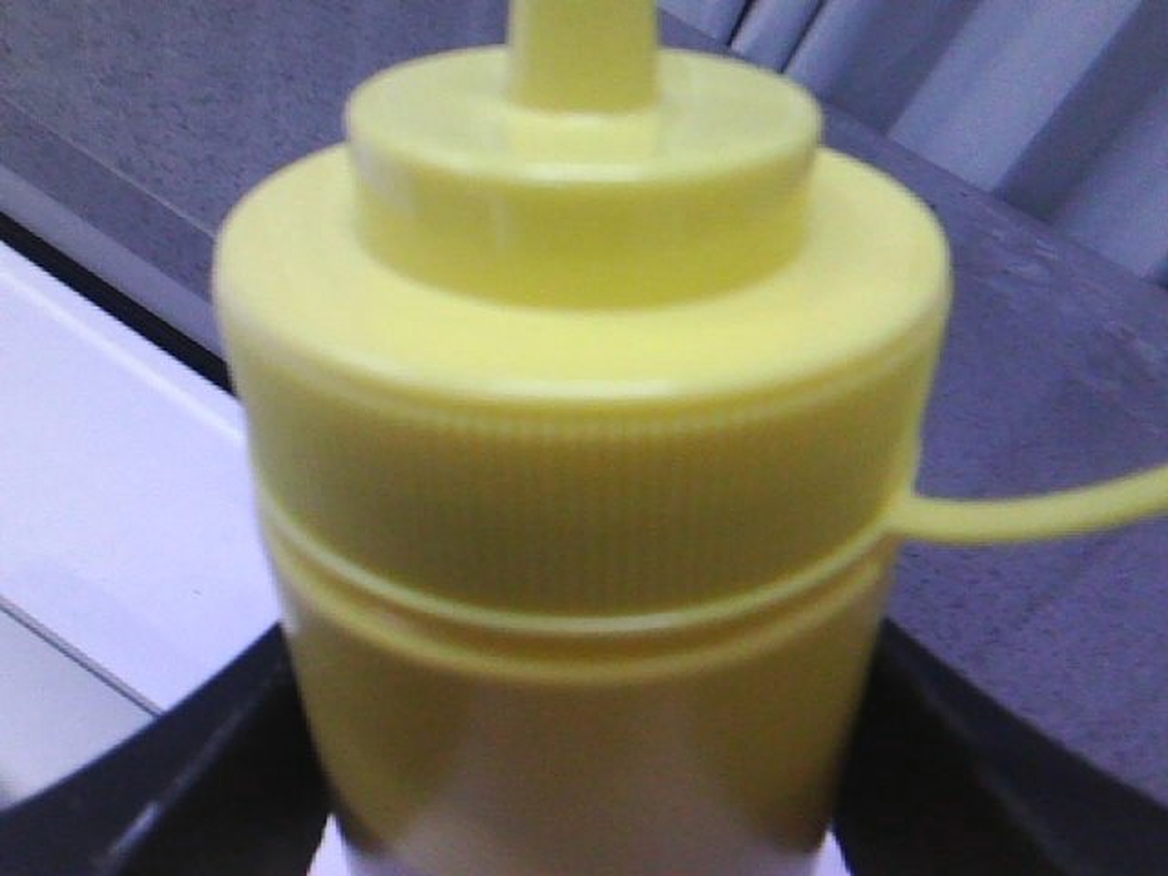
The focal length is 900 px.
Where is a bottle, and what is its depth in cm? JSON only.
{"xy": [586, 338], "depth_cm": 5.6}
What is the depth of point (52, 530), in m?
0.387
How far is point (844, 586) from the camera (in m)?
0.075
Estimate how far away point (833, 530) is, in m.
0.069
